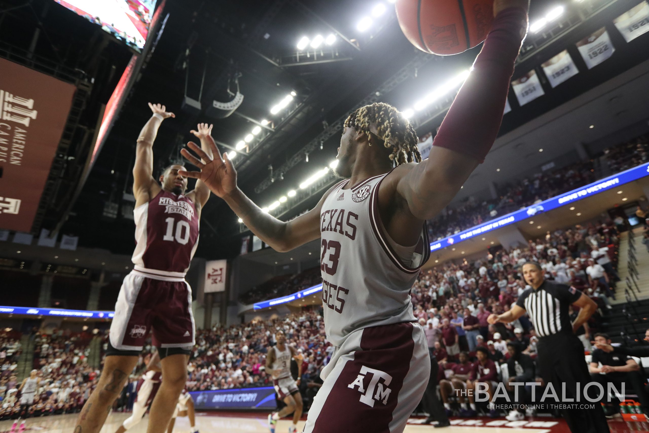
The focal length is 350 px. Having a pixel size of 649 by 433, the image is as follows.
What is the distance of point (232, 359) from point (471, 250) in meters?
12.4

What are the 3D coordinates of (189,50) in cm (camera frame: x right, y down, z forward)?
(-338, -416, 886)

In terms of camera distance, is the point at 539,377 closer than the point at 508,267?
Yes

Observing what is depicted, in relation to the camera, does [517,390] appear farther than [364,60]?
No

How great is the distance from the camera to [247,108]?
11891 mm

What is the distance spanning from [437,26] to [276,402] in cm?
955

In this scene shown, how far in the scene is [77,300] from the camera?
22.8m

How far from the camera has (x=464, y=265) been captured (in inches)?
585

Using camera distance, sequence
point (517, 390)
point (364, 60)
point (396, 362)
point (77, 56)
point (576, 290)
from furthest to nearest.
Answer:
point (364, 60) > point (77, 56) > point (517, 390) > point (576, 290) > point (396, 362)

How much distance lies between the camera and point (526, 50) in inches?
393

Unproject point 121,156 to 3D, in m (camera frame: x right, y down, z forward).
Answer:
(-8.14, -2.42, 14.19)

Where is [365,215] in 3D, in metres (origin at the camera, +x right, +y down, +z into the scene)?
(0.13, 0.00, 1.13)

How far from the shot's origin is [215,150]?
5.63 feet

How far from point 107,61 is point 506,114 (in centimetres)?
1097

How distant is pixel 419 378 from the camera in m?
1.03

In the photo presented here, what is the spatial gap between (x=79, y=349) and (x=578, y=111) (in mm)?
28140

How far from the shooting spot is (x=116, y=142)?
13.1m

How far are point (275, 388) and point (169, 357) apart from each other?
15.8ft

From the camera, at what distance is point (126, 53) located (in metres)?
7.62

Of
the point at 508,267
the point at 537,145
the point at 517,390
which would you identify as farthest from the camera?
the point at 537,145

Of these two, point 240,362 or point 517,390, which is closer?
point 517,390

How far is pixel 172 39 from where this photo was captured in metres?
9.66

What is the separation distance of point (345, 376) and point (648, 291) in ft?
34.6
